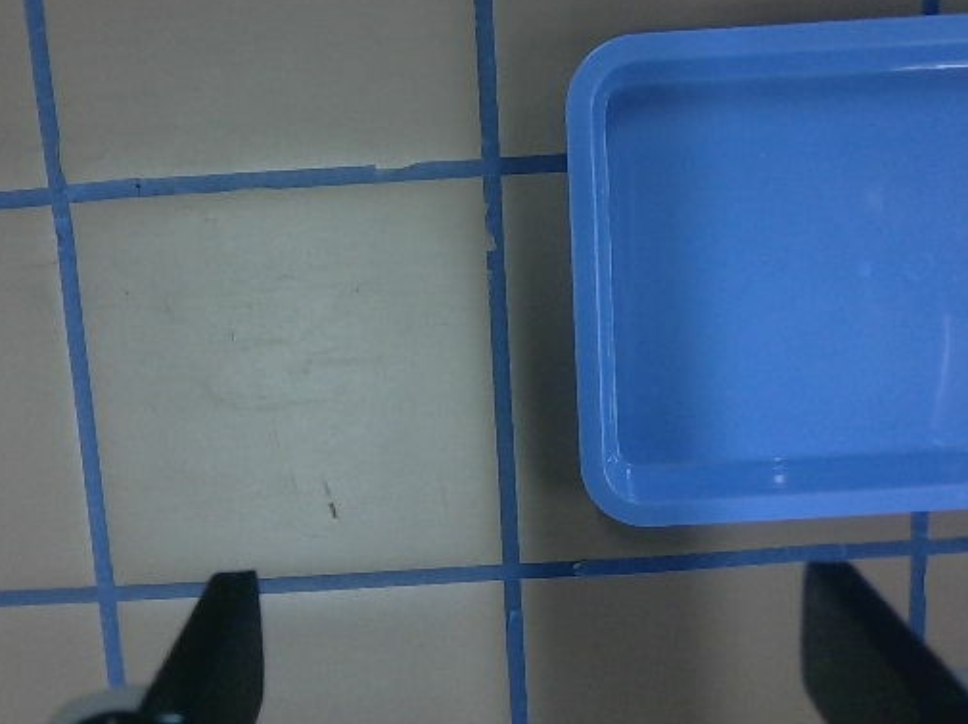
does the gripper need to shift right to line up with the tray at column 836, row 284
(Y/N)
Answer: Y
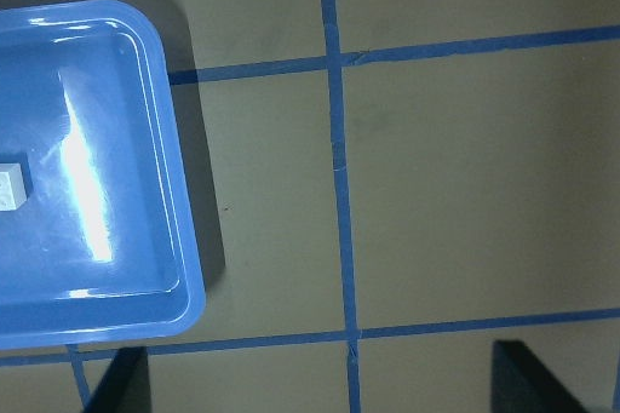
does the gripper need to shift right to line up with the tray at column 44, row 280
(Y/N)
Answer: N
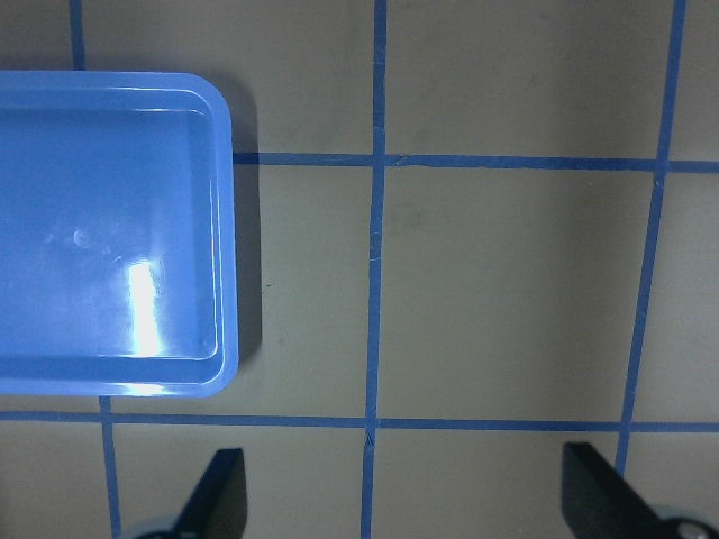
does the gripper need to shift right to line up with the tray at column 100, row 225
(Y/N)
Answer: N
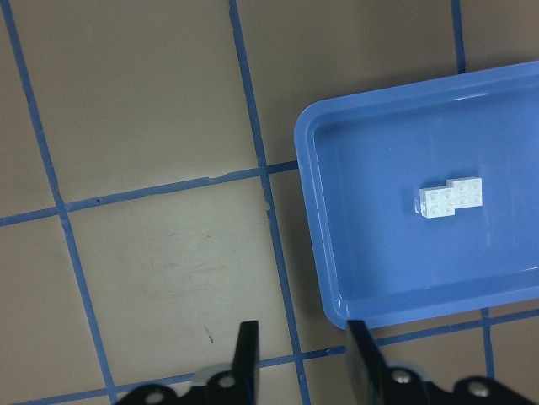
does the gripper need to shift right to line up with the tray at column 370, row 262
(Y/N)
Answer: Y
